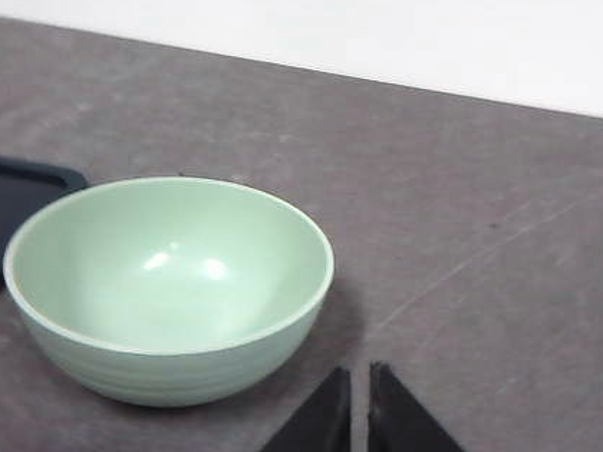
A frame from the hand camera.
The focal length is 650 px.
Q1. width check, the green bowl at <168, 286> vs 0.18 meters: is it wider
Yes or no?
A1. No.

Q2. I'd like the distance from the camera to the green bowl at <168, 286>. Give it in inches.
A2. Approximately 13.8 inches.

